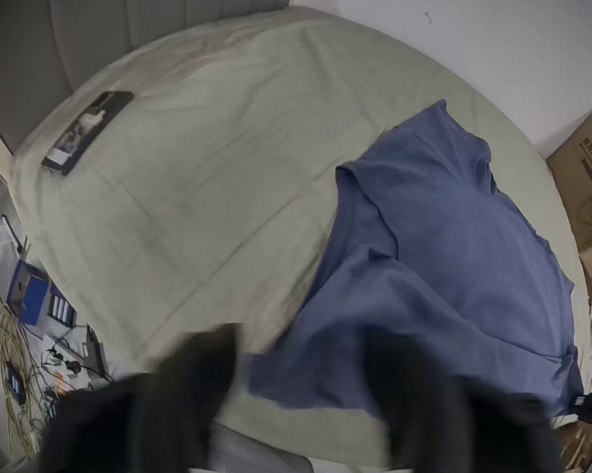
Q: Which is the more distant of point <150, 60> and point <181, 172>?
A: point <150, 60>
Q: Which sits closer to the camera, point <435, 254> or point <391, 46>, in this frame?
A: point <435, 254>
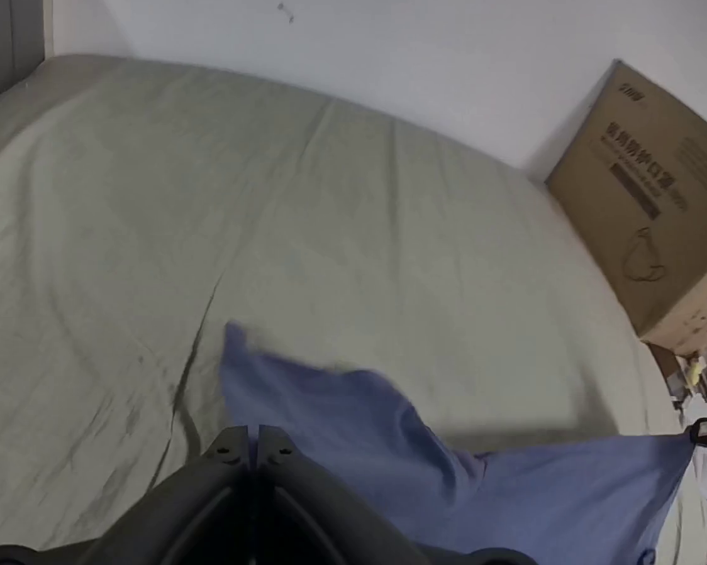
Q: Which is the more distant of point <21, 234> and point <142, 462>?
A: point <21, 234>
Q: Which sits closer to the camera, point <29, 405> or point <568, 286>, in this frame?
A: point <29, 405>
